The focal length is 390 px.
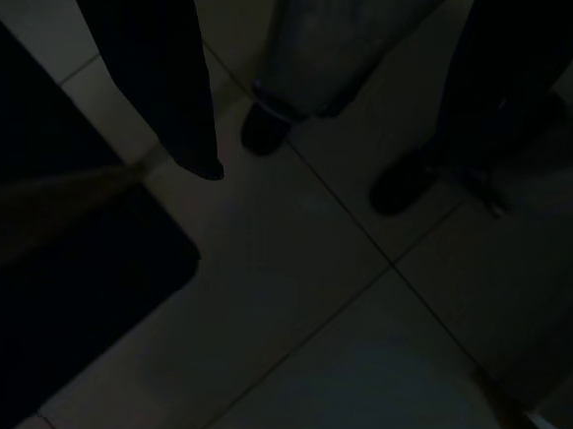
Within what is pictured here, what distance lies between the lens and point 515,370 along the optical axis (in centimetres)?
59.3

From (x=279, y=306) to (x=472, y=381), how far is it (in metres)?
0.337

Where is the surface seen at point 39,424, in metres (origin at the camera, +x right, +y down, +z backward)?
(-0.384, 0.328, -0.604)

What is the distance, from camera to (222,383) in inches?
24.00

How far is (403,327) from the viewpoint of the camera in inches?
24.45

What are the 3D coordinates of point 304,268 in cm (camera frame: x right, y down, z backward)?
(2.9, 8.5, -61.8)

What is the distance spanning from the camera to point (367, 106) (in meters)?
0.628

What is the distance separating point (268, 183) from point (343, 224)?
0.136 metres

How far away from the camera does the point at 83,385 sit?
23.87 inches

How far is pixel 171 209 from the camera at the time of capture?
0.609 meters

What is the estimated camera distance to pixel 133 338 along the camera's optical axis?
60.6 cm

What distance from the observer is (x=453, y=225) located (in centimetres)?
62.6

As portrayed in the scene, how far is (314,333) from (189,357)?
0.200 m

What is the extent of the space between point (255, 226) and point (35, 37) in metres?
0.451

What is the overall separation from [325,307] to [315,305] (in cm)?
1.6

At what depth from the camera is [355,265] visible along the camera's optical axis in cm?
62.1

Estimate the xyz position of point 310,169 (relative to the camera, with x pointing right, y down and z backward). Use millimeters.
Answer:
(38, -71, -621)

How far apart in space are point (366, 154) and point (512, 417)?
41.3 centimetres
